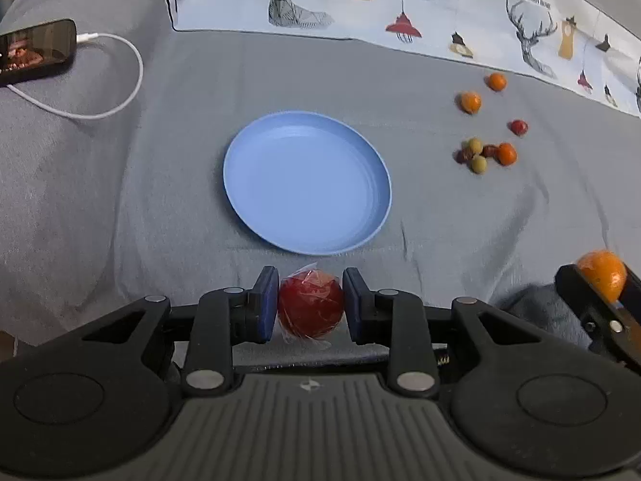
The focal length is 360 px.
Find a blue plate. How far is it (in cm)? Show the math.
Position in the image: (305, 181)
Endpoints: (226, 154), (388, 213)
Apparent size = √((388 - 226)² + (213 - 154)²) = 172 px
True size ≈ 19.9 cm
Distance = focal length × true size / apparent size = 360 × 19.9 / 172 = 41.7 cm
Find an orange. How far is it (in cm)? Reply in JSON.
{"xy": [602, 268], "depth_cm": 13.7}
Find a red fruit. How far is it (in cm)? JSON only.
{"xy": [311, 299], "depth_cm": 13.8}
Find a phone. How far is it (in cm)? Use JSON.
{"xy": [40, 50], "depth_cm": 24.2}
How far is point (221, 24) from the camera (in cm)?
57.8
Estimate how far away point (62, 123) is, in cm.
24.8
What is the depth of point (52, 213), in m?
0.22
